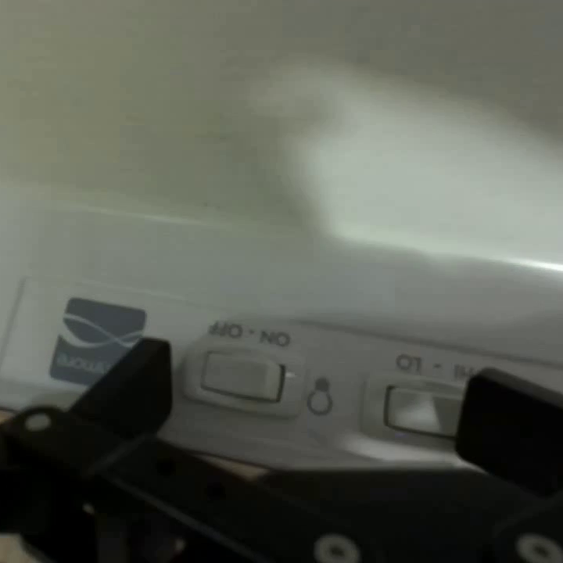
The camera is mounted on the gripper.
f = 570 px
**Seen from the reverse side of a transparent slide of this photo, which side of the white range hood is the ON-OFF switch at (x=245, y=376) on: right or left? Answer in JSON.**
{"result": "right"}

**If you edit the photo so the ON-OFF switch and the white range hood trade places, would the white range hood then be on the right or left of the ON-OFF switch? Answer in JSON.**
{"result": "left"}

